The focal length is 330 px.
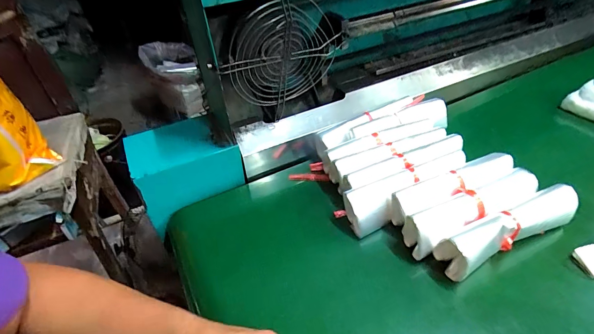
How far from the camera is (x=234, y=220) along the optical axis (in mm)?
591

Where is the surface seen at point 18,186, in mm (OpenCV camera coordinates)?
(-669, 48, 802)

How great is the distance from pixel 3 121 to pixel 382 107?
831mm

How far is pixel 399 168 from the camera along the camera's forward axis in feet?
1.668

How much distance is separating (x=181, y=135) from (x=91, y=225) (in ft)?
1.876

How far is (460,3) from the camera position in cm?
64.3

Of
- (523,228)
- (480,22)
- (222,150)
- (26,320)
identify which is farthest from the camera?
(480,22)

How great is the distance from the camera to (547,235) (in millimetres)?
470

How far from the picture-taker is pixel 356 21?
531 mm

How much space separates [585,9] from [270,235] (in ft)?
3.175

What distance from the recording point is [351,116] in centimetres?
62.1

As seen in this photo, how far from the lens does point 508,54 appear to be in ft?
2.498

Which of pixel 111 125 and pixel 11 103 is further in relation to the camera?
pixel 111 125

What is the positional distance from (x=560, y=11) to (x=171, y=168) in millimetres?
967

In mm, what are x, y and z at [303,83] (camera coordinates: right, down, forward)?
(10, -135, 544)

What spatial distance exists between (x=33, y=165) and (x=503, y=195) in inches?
39.62

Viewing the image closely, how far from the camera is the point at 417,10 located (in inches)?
23.03

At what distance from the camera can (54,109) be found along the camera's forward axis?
154.5 centimetres

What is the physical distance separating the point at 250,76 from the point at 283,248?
281 millimetres

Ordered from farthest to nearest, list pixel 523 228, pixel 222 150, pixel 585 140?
pixel 585 140, pixel 222 150, pixel 523 228

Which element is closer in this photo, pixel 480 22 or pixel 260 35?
pixel 260 35

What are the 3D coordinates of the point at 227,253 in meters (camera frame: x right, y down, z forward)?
(-0.119, 0.149, 0.572)

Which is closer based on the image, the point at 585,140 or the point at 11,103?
the point at 585,140
